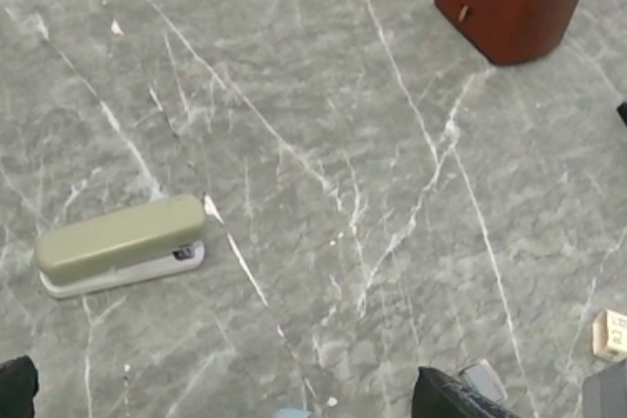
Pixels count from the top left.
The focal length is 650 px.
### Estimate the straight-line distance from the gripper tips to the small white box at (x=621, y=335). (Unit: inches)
15.9 inches

